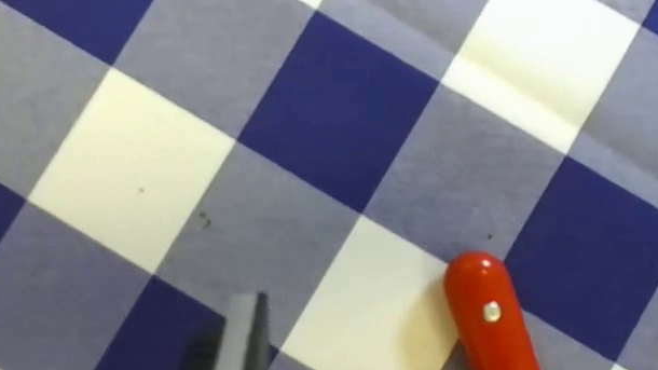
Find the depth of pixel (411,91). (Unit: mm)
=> 227
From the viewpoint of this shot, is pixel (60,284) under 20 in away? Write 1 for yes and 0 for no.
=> 1
